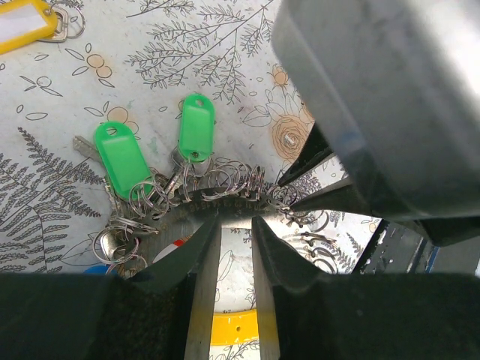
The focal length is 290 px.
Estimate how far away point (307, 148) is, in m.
0.150
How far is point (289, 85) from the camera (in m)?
0.239
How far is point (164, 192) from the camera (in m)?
0.171
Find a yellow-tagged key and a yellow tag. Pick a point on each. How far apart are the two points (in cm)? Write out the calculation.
Yellow-tagged key: at (22, 19), depth: about 15.8 cm
Yellow tag: at (229, 325), depth: about 17.6 cm
Offset across the image: about 20.8 cm
Depth offset = 17.6 - 15.8 = 1.8 cm
Distance = sqrt(offset across the image^2 + depth offset^2) = sqrt(20.8^2 + 1.8^2) = 20.9 cm
